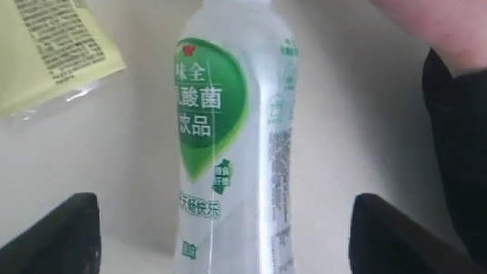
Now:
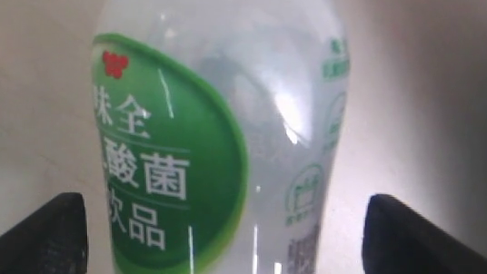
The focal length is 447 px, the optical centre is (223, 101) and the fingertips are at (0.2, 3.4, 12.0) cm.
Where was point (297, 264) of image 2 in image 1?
[274, 147]
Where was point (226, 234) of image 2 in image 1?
[239, 124]
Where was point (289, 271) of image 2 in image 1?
[269, 149]
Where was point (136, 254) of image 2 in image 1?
[195, 142]
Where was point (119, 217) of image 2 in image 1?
[187, 126]
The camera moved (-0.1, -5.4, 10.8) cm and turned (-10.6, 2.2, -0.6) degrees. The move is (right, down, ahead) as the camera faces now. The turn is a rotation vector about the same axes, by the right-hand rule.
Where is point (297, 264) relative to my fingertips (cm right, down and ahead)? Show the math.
Match in image 1: (274, 147)
Lens distortion: small
With the camera's turn undone = (274, 147) rotated by (10.6, -2.2, 0.6) degrees = (257, 64)
Parallax in y = 64 − 264 = -200 px
Pixels from centre = 64 − 101 = -37 px
Depth = (focal length × move down − pixels from centre × move ahead) / parallax = (447 × (-5.4) − (-37) × 10.8) / (-200) = (-2413.8 − (-399.6)) / (-200) = -2014.2 / (-200) = 10.1 cm
Right of the camera = (x − centre x) × depth / focal length = (297 − 223) × 10.1 / 447 = 1.7 cm
Down from the camera = (y − centre y) × depth / focal length = (264 − 101) × 10.1 / 447 = 3.7 cm
From the fingertips = (right, down, depth) − fingertips = (1.7, 3.7, 10.1) − (0.2, 3.4, 12.0) = (1.5, 0.3, -1.9) cm
Would the fingertips close on that exact spot? yes
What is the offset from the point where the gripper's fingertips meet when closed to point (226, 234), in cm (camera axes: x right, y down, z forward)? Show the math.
Match in image 1: (239, 124)
Lens distortion: small
With the camera's turn undone = (239, 124) rotated by (10.6, -2.2, 0.6) degrees = (222, 41)
Parallax in y = 41 − 234 = -193 px
Pixels from centre = 41 − 101 = -60 px
Depth = (focal length × move down − pixels from centre × move ahead) / parallax = (447 × (-5.4) − (-60) × 10.8) / (-193) = (-2413.8 − (-648)) / (-193) = -1765.8 / (-193) = 9.1 cm
Right of the camera = (x − centre x) × depth / focal length = (226 − 223) × 9.1 / 447 = 0.1 cm
Down from the camera = (y − centre y) × depth / focal length = (234 − 101) × 9.1 / 447 = 2.7 cm
From the fingertips = (right, down, depth) − fingertips = (0.1, 2.7, 9.1) − (0.2, 3.4, 12.0) = (-0.1, -0.7, -2.9) cm
Would the fingertips close on that exact spot? maybe
